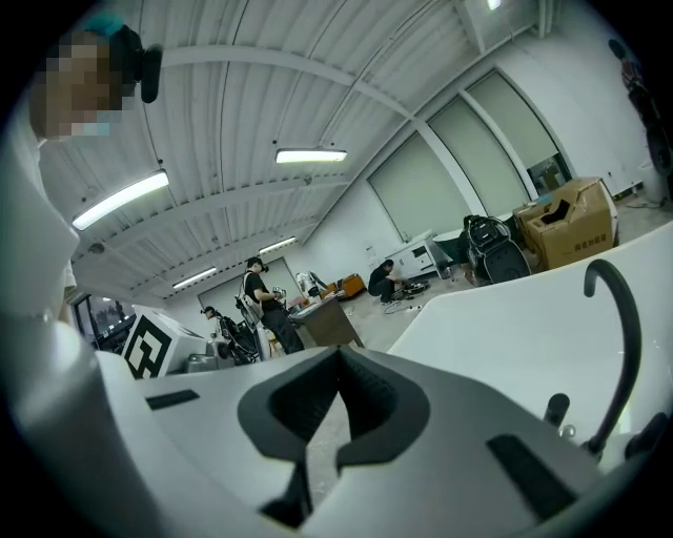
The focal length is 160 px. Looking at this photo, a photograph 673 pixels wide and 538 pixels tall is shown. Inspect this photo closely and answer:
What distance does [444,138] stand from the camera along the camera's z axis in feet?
6.724

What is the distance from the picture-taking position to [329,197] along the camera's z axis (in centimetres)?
439.8

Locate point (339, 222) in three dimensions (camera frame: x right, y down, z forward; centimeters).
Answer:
(2.2, -144.6, 486.5)

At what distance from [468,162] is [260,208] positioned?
4.175 m

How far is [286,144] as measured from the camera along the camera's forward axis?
6.378 ft

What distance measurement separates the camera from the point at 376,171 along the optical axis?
3.360m

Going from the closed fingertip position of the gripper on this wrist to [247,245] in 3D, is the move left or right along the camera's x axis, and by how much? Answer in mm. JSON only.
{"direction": "left", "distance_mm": 2476}

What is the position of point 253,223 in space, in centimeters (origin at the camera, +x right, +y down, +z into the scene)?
(-208.7, -111.5, 358.3)

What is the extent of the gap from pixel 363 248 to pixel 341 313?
9.713ft

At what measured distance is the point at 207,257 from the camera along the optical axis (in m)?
3.419

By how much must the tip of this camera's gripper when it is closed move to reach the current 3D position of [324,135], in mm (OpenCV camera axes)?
(-193, -1957, 1766)

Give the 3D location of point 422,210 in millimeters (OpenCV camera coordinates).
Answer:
(1733, -1196, 2966)

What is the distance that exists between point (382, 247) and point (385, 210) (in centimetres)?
93.5

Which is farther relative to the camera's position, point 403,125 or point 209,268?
point 209,268

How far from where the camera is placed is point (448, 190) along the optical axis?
242.0cm

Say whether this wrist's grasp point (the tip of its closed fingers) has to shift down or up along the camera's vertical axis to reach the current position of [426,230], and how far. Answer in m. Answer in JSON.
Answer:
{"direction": "up", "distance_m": 0.849}

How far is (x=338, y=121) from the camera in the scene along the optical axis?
1951 millimetres

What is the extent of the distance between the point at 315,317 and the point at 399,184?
3184mm

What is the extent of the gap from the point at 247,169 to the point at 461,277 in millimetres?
3684

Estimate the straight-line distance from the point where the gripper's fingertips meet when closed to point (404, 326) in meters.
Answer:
2.072

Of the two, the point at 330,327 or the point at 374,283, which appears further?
the point at 374,283

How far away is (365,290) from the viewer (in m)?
4.905

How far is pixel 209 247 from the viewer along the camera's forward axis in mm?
3327

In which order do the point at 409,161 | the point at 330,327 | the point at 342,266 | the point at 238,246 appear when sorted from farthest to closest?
the point at 342,266
the point at 238,246
the point at 409,161
the point at 330,327

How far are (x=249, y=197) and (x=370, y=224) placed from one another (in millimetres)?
2863

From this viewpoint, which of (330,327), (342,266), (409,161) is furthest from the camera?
(342,266)

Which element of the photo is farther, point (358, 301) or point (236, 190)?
point (358, 301)
